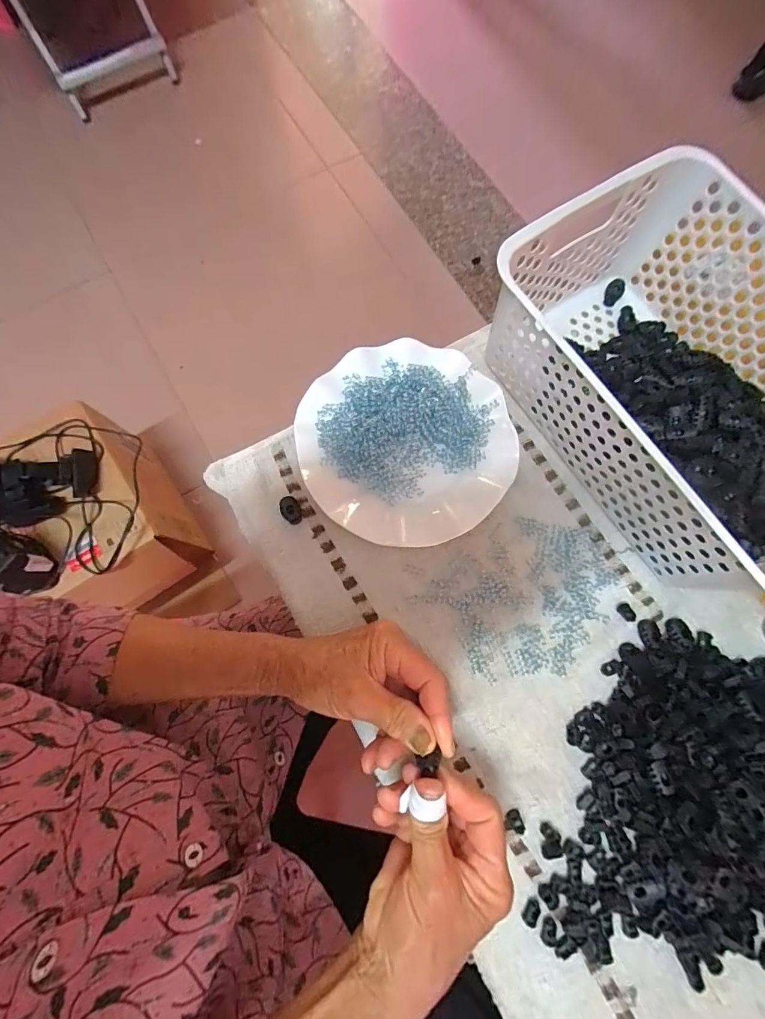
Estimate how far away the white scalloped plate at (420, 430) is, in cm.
37.0
